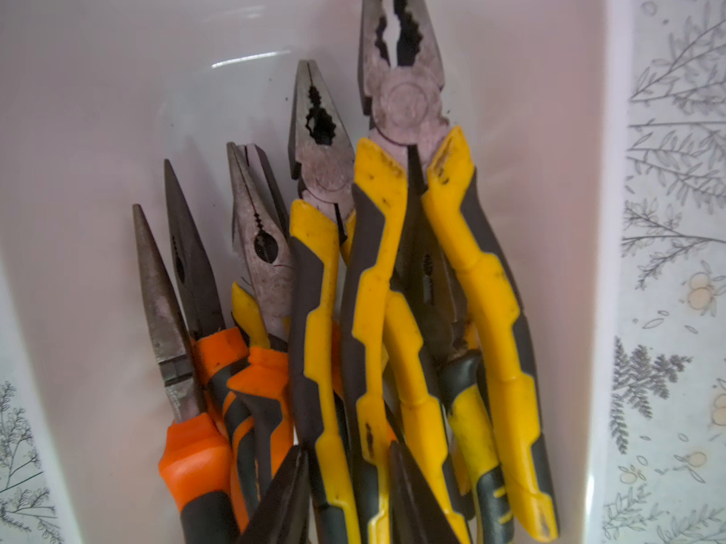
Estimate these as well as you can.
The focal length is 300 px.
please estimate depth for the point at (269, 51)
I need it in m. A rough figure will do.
0.12 meters.

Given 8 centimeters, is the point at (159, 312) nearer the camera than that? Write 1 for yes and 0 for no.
0

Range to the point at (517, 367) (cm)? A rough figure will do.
9 centimeters from the camera.

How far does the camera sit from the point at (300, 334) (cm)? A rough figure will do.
Looks like 10 centimeters.

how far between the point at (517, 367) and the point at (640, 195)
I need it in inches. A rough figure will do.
Estimated: 4 inches.

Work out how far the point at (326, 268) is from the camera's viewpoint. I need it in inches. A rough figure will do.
Depth: 4 inches.

